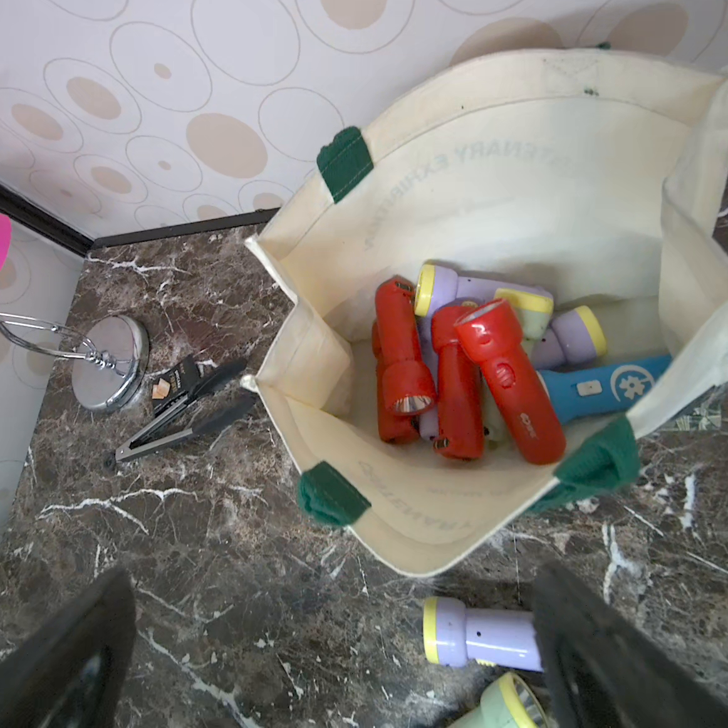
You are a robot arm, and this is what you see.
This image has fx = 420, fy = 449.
Prompt: Shift the hand to face the lilac flashlight near (482, 635): how much over and up or down in cm? Use a full sentence.
Response: The horizontal and vertical correction to target the lilac flashlight near (482, 635) is 11.7 cm right and 24.9 cm down.

Prompt: sideways offset the red flashlight near (407, 384) vs gripper
Give it in cm. Use a full sentence.
Response: The TCP must translate sideways to align with the red flashlight near (407, 384), by 6.2 cm right.

Prompt: Depth estimate for the lilac flashlight near (482, 635), please. Give it in cm. Use a full sentence.
Response: From the lens, the lilac flashlight near (482, 635) is about 33.3 cm away.

Prompt: If we only count the gripper's forward direction, how far is the red flashlight near (407, 384) from the fingertips in cm? Use a full sentence.
Response: The remaining forward travel before the fingers are even with the red flashlight near (407, 384) is 24.7 cm.

